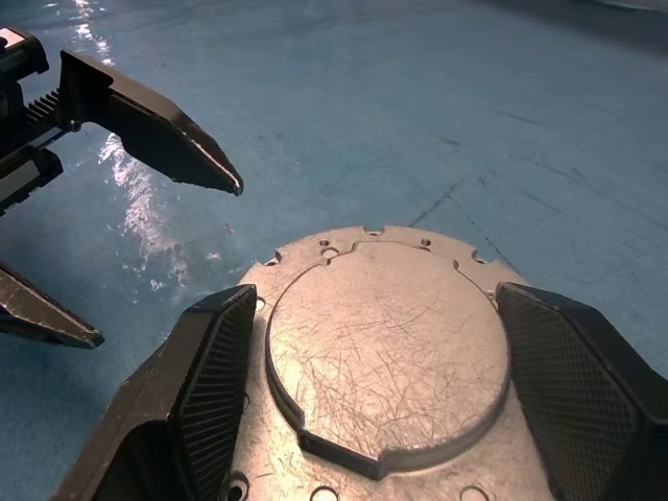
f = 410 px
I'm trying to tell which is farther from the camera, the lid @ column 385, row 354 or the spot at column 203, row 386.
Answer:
lid @ column 385, row 354
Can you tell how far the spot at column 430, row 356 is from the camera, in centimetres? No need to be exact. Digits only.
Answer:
9
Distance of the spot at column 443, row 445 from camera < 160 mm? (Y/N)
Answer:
Y
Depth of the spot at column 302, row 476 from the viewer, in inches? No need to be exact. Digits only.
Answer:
3
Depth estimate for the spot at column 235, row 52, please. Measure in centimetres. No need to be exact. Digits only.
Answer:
42
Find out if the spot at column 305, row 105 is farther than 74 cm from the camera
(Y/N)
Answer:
N
